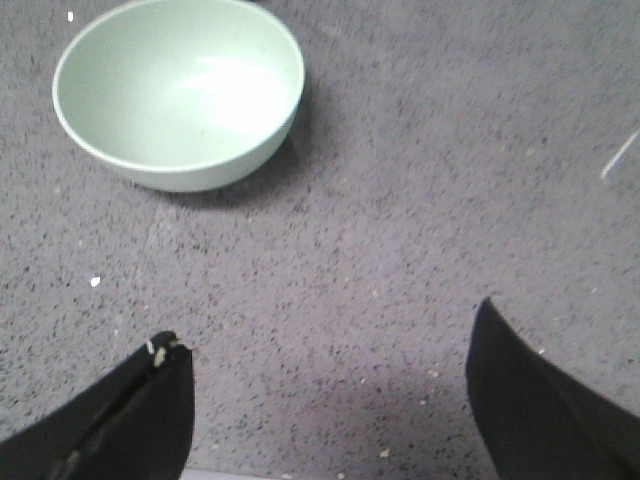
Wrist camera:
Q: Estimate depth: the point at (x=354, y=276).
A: 274 mm
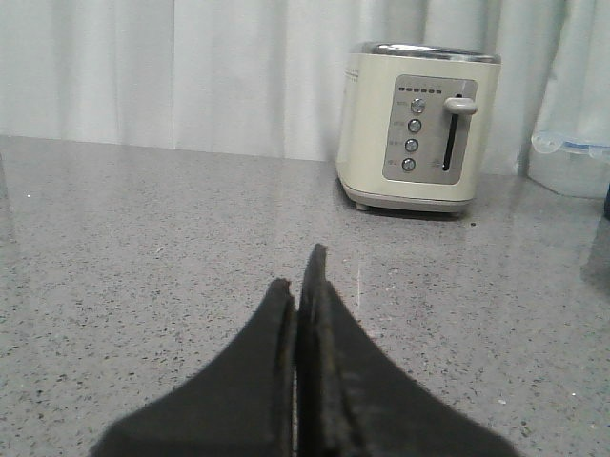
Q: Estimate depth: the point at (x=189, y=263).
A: 376 mm
